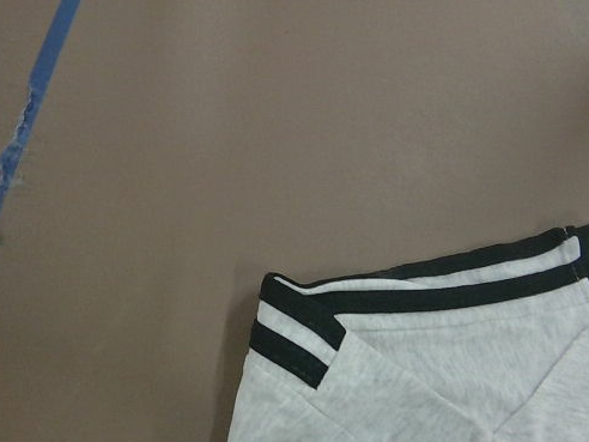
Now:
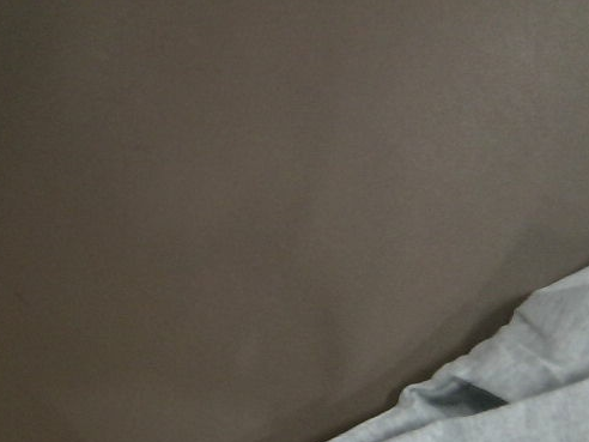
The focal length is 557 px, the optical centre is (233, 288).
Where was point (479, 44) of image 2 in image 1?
out of view
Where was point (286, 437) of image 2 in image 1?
out of view
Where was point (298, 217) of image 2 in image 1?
out of view
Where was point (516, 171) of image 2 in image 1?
out of view
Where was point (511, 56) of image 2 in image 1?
out of view
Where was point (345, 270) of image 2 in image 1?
out of view
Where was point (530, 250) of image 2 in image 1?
out of view
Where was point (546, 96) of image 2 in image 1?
out of view
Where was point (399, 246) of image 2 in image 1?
out of view
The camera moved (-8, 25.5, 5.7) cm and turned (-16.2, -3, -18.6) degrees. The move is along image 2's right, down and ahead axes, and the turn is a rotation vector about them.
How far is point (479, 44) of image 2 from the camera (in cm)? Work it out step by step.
Match in image 1: out of view, so can't triangulate
Depth by eye ≈ 20.1 cm
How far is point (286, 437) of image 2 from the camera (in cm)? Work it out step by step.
Match in image 1: out of view, so can't triangulate
Depth by eye ≈ 19.1 cm
